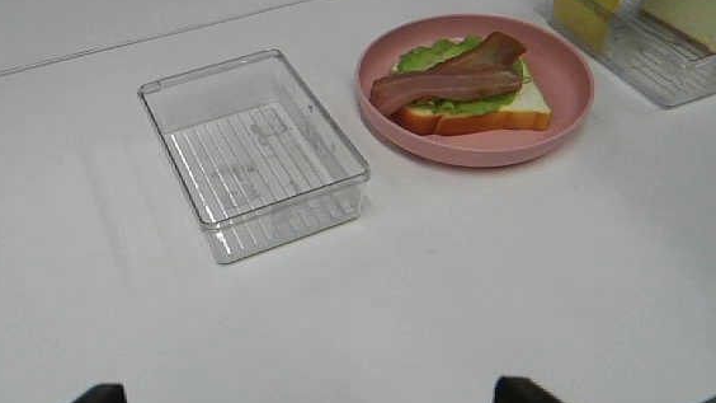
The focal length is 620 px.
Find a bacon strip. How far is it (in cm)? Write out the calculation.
Position in the image: (392, 90)
Edges: (371, 98), (514, 72)
Apparent size = sqrt((514 - 371)^2 + (98 - 72)^2) = 145 px
Physical size: about 12.5 cm
Distance = focal length * physical size / apparent size = 620 * 12.5 / 145 = 53.4 cm
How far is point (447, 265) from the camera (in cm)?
46.6
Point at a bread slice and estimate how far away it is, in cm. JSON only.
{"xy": [528, 112], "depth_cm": 54.3}
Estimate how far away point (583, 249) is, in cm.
47.1
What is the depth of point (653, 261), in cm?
46.1
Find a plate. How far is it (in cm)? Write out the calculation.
Position in the image: (561, 74)
Edges: (358, 90), (593, 90)
Apparent size = 593 - 358 = 235 px
Physical size: about 20.3 cm
Distance = focal length * physical size / apparent size = 620 * 20.3 / 235 = 53.6 cm
